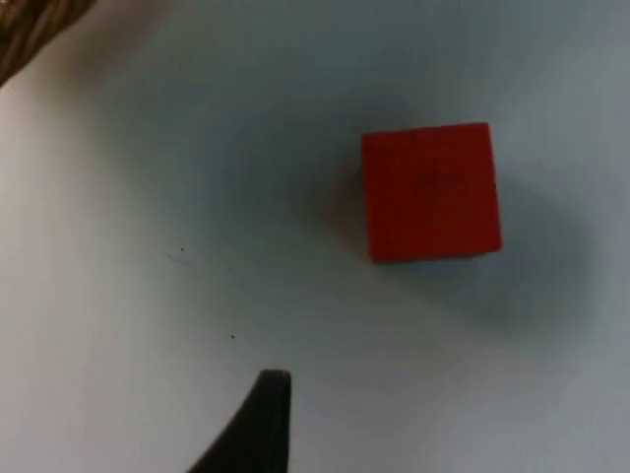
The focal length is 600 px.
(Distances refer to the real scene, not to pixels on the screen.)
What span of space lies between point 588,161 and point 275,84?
151 mm

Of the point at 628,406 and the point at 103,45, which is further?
the point at 103,45

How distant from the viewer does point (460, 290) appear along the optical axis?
27.5 cm

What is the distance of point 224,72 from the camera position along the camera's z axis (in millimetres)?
297

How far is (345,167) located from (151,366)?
132 millimetres

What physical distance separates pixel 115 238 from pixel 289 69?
0.118 meters

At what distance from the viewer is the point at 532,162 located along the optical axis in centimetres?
27.9

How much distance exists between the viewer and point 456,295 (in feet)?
0.903

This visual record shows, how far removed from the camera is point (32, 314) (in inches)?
11.47

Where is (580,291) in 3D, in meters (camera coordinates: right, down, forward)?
(0.119, 0.017, 0.271)

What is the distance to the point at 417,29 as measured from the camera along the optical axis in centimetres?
29.1

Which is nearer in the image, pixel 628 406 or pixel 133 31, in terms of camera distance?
pixel 628 406

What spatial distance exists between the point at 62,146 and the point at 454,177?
0.192 m

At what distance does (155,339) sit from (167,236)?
0.049m

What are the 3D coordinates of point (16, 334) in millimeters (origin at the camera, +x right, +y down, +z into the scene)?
(-143, 39, 291)

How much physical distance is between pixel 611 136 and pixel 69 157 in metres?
0.258

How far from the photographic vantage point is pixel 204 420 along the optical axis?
0.279 metres

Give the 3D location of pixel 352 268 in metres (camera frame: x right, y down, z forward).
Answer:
(0.018, 0.007, 0.281)

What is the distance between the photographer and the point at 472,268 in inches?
10.86

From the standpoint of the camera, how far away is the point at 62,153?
11.77 inches
